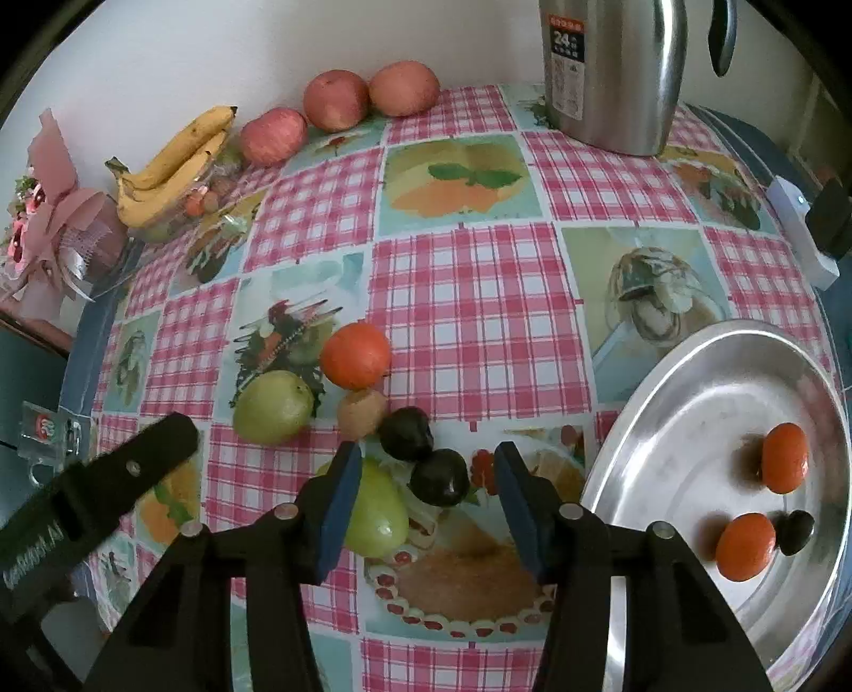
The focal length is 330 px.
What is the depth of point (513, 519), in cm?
8.7
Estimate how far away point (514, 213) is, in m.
0.194
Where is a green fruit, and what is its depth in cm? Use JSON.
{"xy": [273, 407], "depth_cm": 15.3}
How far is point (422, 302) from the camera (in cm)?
18.8
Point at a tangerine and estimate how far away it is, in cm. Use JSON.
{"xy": [355, 355], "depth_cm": 15.5}
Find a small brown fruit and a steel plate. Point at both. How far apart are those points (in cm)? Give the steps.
Small brown fruit: at (362, 412), depth ≈ 15.3 cm
Steel plate: at (665, 426), depth ≈ 13.1 cm
Gap in the image plane ≈ 15.2 cm
Depth gap = 15.3 - 13.1 = 2.2 cm
Straight-line distance = √(gap in the image plane² + depth gap²) = √(15.2² + 2.2²) = 15.4 cm
